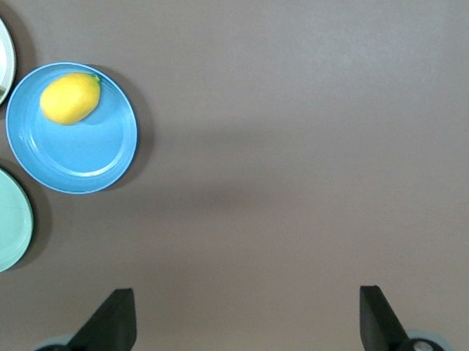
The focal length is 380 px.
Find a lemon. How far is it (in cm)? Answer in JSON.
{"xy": [68, 100], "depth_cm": 51.6}
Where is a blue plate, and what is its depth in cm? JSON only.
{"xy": [77, 159], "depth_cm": 59.4}
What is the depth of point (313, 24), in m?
0.560
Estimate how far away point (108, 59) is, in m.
0.579
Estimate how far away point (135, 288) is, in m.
0.640
